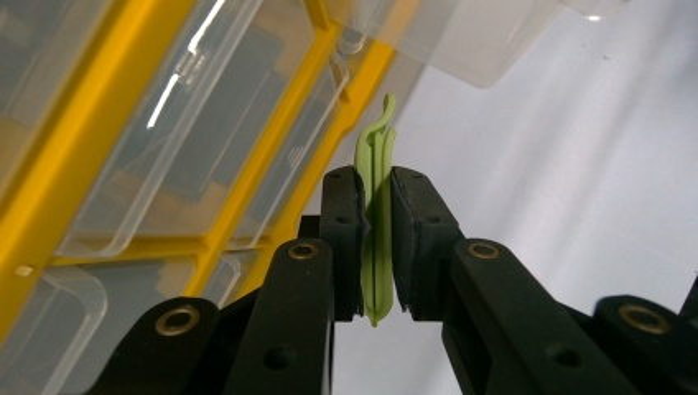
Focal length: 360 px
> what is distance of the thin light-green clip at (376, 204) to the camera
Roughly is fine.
10 centimetres.
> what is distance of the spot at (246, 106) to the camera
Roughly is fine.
15 centimetres.
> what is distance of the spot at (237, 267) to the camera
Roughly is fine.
19 centimetres.
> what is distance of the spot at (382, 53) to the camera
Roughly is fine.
27 centimetres.
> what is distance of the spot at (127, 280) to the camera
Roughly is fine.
13 centimetres.
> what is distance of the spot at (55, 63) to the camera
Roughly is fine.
8 centimetres.
